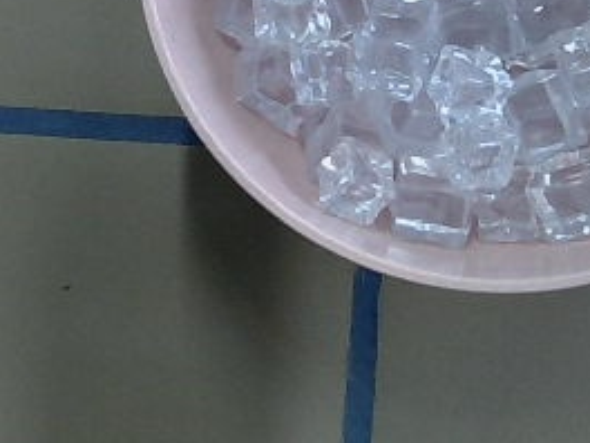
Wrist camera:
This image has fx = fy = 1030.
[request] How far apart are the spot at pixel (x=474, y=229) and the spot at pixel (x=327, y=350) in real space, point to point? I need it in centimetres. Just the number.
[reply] 8.3
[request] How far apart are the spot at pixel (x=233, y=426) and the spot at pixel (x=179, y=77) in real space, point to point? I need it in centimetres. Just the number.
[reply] 14.6
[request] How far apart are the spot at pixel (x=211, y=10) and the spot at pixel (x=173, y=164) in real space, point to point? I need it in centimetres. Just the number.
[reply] 7.5
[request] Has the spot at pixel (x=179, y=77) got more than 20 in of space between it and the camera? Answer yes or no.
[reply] no
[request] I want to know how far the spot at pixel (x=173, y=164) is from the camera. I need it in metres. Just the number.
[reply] 0.384
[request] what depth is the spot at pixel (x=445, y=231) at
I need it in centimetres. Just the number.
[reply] 32.2
